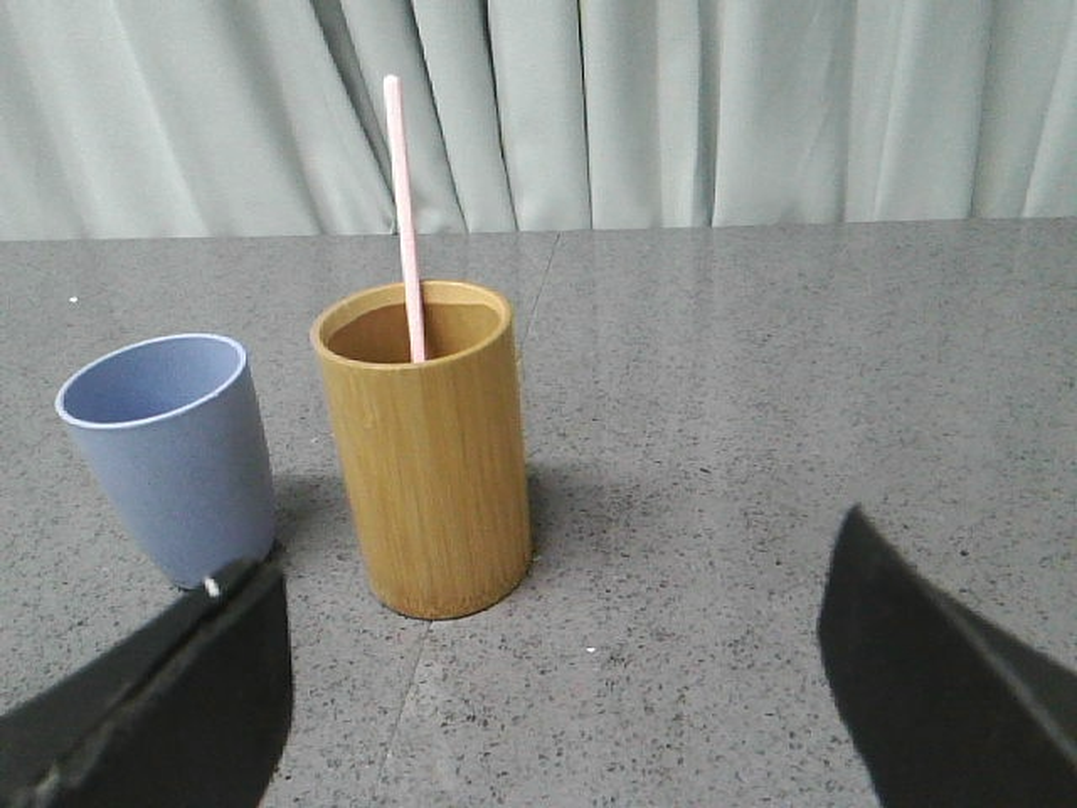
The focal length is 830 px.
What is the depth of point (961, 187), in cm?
70.1
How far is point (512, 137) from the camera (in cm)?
73.5
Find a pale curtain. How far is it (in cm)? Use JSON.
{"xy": [758, 101], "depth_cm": 68.8}
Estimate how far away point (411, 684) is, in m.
0.342
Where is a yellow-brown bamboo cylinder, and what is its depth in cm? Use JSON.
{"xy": [429, 445], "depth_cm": 32.2}
